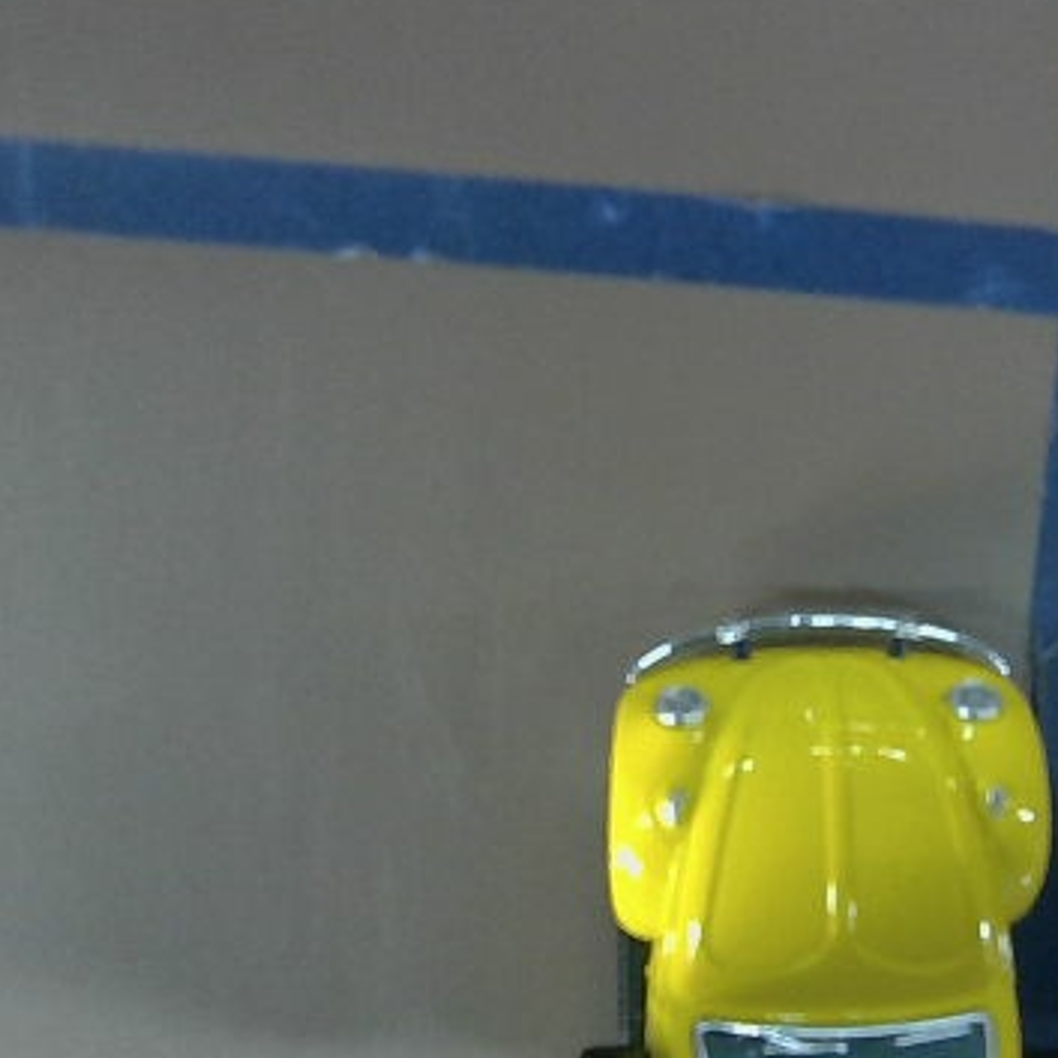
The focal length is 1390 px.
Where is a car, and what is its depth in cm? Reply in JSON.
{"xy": [825, 870], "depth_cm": 13.7}
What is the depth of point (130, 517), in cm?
15.9
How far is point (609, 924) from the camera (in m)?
0.17
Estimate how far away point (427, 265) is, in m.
0.16
